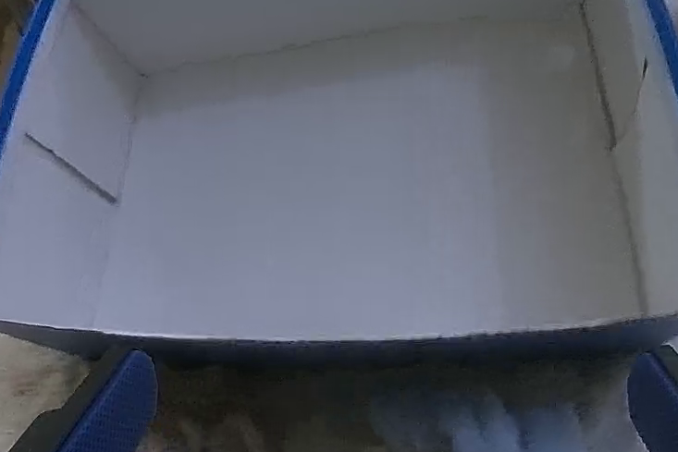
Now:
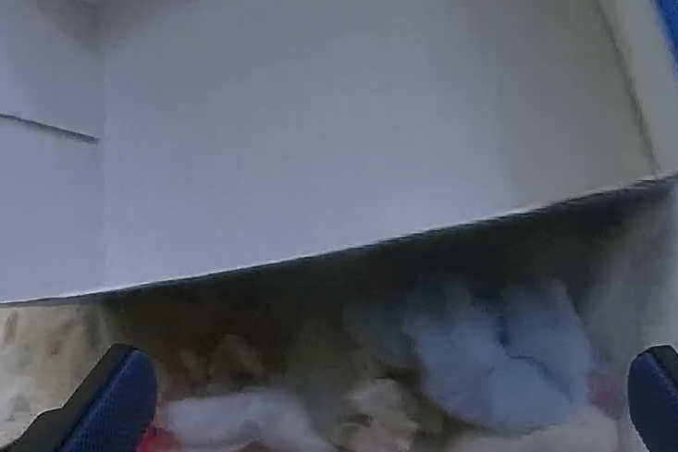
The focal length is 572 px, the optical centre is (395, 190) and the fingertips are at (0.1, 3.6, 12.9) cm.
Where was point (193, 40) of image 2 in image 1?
[237, 135]
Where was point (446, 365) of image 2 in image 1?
out of view
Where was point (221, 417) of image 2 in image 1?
out of view
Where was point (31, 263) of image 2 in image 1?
[35, 296]
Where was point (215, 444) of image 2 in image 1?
out of view
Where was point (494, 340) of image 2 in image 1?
[516, 445]
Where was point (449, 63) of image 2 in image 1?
[479, 209]
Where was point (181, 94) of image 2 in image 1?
[215, 181]
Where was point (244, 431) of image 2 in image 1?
out of view
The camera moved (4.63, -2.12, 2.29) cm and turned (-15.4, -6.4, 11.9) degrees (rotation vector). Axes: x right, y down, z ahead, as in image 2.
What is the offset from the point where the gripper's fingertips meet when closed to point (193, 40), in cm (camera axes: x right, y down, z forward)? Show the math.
Match in image 1: (237, 135)
Lens distortion: too large to triangulate
Depth ≈ 32.3 cm
Right of the camera ≈ -12.3 cm
Down from the camera ≈ -9.1 cm
Offset = (right, down, depth) - fingertips = (-12.3, -9.1, 32.3) - (0.1, 3.6, 12.9) = (-12.4, -12.7, 19.4) cm
If I closed now, would that point be between the fingertips? no
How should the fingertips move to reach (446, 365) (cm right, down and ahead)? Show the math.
Match in image 1: out of view, so can't triangulate
Depth ≈ 16.8 cm
Right of the camera ≈ 1.5 cm
Down from the camera ≈ 5.3 cm
Offset = (right, down, depth) - fingertips = (1.5, 5.3, 16.8) - (0.1, 3.6, 12.9) = (1.4, 1.7, 3.9) cm
If I closed now, would that point be between the fingertips? no
